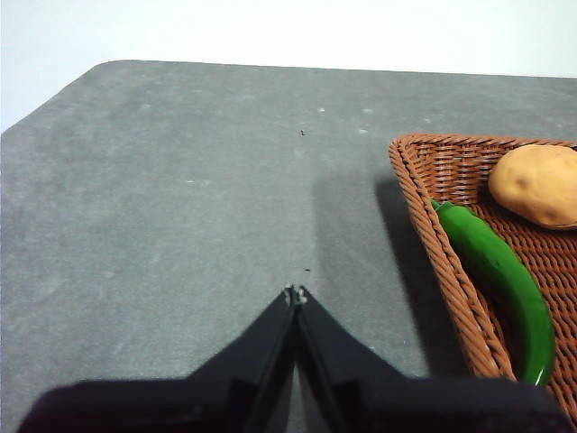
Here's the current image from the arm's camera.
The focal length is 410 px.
<question>So how far away from us is the wicker basket at (424, 194) in this picture? Use a full sentence.</question>
<answer>The picture puts the wicker basket at (424, 194) at a depth of 11.0 inches.</answer>
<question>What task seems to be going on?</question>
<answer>The robot seems to be putting food items into a container or taking them out, though it isn't holding anything right now.</answer>
<question>distance from camera to the yellow-brown potato at (537, 183)? Use a full sentence.</question>
<answer>In camera coordinates, the yellow-brown potato at (537, 183) has a depth of 12.1 inches.</answer>
<question>From this vantage point, how far off is the green pepper at (505, 280)? Use a full sentence.</question>
<answer>The estimated depth of the green pepper at (505, 280) from the camera is 10.0 inches.</answer>
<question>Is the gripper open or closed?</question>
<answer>It looks closed.</answer>
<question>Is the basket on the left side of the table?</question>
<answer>No, the basket is on the right side of the view.</answer>
